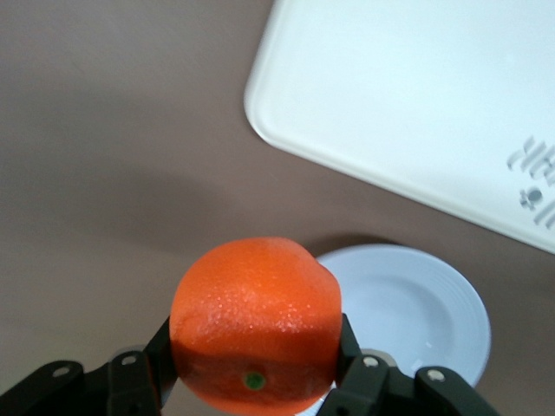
point (231,163) vs point (94,394), which is further away
[1] point (231,163)
[2] point (94,394)
1
More than 20 centimetres between the camera and point (463,232)?
[1] Yes
[2] No
1
Can you tell how far point (414,302) is from the camera?
[1] 32.4 centimetres
[2] 51.3 centimetres
1
Range to point (384,178)?
[1] 17.6 centimetres
[2] 29.1 centimetres
[3] 10.7 centimetres
2
What's the spatial distance between point (310,283) and point (384,178)?
[1] 2.6 centimetres
[2] 19.5 centimetres
[3] 10.0 centimetres
[4] 5.1 centimetres
2
Let me know the depth of point (310,283).
[1] 7.7 centimetres
[2] 12.2 centimetres
[3] 4.8 centimetres
[4] 19.3 centimetres
2
